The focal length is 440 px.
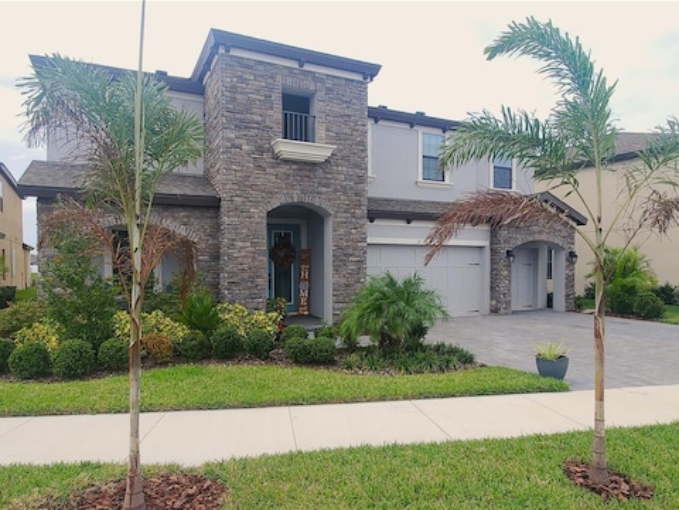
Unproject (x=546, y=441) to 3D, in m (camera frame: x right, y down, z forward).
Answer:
(2.34, 2.10, 4.96)

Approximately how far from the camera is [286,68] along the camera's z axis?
11690 millimetres

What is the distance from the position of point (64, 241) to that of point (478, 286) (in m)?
13.3

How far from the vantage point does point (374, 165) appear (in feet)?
50.1

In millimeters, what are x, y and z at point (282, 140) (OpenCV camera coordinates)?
(-1473, -2923, 11221)

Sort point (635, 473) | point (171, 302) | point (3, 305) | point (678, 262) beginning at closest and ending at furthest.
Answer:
point (635, 473) < point (171, 302) < point (3, 305) < point (678, 262)

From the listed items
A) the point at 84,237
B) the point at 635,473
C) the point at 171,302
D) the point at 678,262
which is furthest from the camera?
the point at 678,262

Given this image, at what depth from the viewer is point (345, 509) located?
140 inches

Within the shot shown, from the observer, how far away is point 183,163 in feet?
15.0

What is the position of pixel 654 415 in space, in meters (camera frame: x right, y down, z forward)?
(4.33, 2.21, 6.03)

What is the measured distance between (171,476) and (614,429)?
5.11 m

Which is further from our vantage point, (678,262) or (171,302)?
(678,262)

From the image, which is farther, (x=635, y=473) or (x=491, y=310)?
(x=491, y=310)

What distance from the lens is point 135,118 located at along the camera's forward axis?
3808 millimetres

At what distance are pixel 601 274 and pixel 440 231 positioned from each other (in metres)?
1.60

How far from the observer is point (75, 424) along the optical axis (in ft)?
17.9

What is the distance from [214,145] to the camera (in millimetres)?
11887

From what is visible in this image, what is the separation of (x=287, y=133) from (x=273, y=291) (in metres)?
5.39

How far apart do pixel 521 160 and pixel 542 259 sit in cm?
1468

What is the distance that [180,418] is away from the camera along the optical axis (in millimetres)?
5673

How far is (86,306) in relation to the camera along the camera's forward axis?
8.36 m

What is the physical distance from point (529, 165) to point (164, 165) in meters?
4.00

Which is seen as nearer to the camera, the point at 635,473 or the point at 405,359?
the point at 635,473
